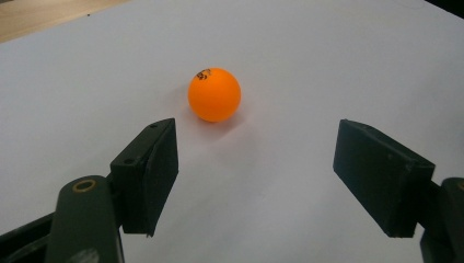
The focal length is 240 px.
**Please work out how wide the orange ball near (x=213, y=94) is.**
roughly 3.9 centimetres

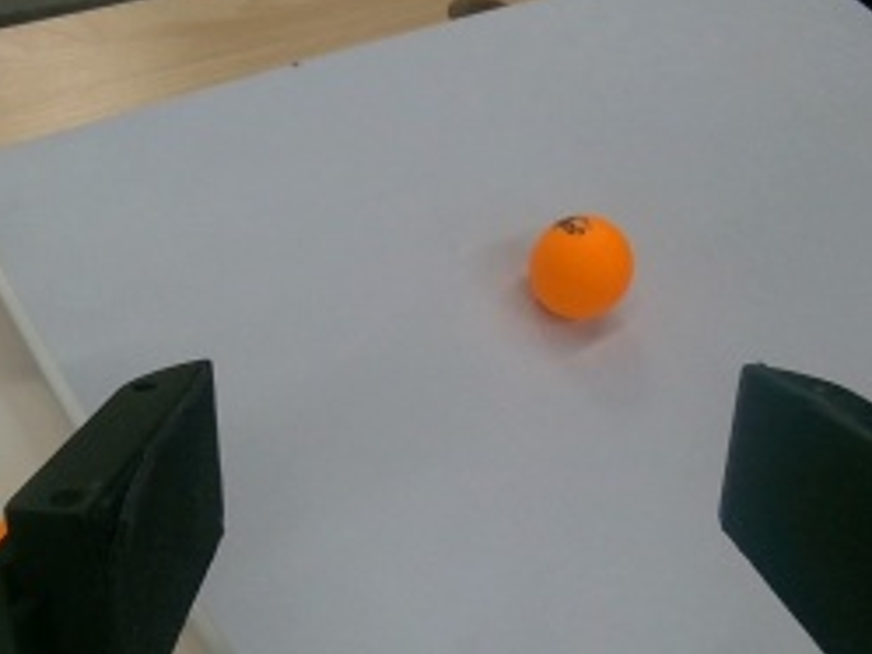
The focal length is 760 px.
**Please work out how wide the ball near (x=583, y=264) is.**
roughly 4.0 centimetres

